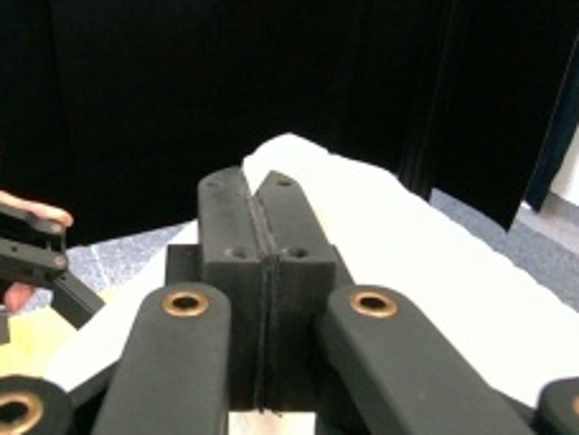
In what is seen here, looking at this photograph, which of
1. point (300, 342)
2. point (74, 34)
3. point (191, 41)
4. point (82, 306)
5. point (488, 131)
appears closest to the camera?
point (300, 342)

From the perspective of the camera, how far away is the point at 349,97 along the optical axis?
158.7 centimetres

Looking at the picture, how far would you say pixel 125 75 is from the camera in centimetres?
121.4

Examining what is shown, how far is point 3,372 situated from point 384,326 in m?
0.558

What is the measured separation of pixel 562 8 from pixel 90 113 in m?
1.085

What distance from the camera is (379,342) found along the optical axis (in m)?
0.066

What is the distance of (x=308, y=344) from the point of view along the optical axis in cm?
8.2

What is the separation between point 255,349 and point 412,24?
156.5 cm

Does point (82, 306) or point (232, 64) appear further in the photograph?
point (232, 64)

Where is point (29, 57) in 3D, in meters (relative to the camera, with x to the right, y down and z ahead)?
(-0.545, -0.337, 1.074)

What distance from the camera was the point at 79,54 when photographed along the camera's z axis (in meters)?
1.133

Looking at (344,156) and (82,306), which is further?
(344,156)

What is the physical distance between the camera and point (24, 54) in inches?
41.92

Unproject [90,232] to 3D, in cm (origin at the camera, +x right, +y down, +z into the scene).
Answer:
(-51.9, 4.1, 138.5)

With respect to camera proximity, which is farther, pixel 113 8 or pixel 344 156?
pixel 344 156

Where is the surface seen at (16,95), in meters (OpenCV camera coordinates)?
(-0.585, -0.262, 1.099)

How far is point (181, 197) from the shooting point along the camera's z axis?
147.5 cm

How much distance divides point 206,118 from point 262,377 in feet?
4.432

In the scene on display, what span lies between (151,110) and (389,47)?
67.9 cm

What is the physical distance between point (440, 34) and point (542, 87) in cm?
27.8

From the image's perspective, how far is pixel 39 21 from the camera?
3.438ft

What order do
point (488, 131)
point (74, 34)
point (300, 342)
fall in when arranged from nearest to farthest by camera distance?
point (300, 342) < point (74, 34) < point (488, 131)

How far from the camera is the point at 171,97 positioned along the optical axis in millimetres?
1304
